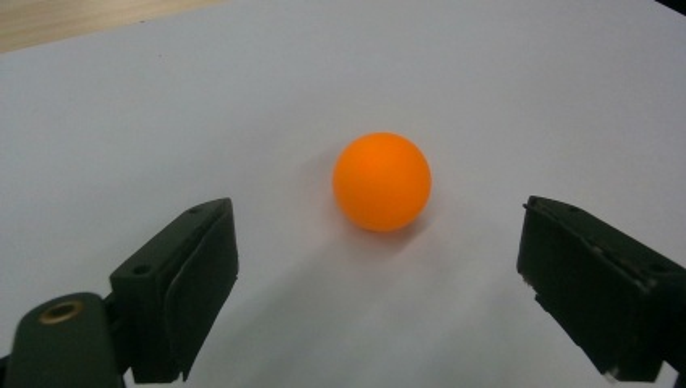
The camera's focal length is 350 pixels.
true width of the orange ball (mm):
38
